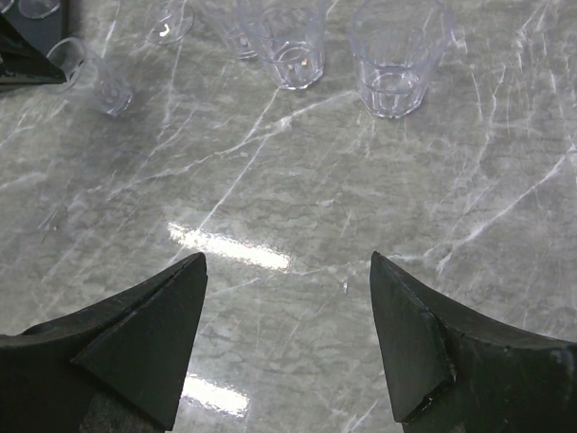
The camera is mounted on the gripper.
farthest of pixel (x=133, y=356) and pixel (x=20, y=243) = Pixel (x=20, y=243).
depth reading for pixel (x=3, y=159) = 468 millimetres.
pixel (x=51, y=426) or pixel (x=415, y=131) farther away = Pixel (x=415, y=131).
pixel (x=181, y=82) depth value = 447 millimetres.
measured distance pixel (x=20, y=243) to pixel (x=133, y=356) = 434 millimetres.
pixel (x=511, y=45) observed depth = 380 millimetres.
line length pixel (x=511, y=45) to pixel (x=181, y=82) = 367 millimetres.
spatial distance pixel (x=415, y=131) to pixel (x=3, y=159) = 492 millimetres.
